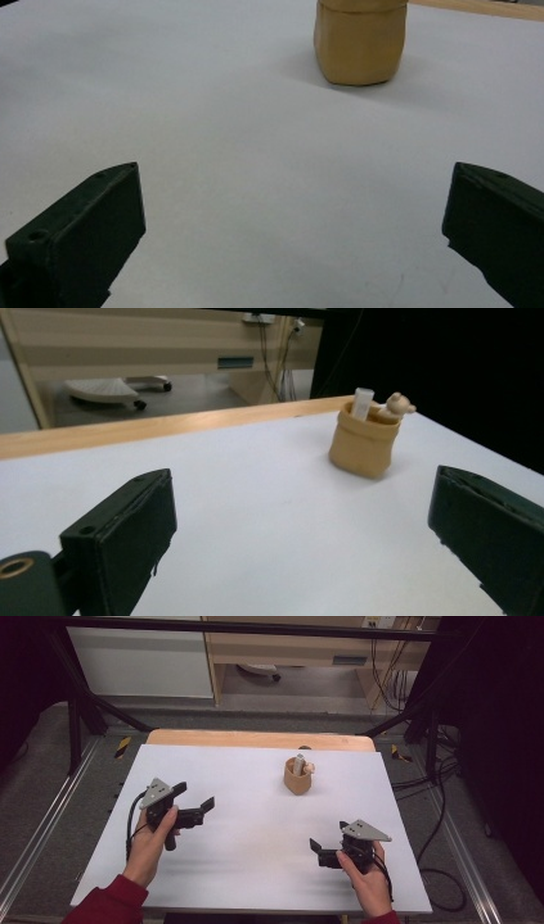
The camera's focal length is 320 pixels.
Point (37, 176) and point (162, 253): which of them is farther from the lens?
Point (37, 176)
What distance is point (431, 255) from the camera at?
Approximately 157 mm
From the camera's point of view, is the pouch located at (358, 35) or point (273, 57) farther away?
Point (273, 57)
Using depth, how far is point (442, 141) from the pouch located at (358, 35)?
Approximately 93 mm
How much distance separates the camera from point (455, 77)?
Approximately 258 mm
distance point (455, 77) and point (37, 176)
Approximately 322 mm
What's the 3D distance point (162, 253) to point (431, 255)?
Approximately 136 mm
